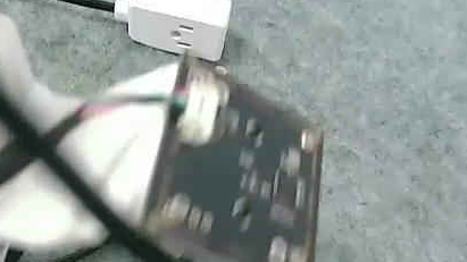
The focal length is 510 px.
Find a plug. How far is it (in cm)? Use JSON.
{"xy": [173, 17], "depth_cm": 27.3}
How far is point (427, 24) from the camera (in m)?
0.34
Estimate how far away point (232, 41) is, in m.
0.30
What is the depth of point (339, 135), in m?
0.29
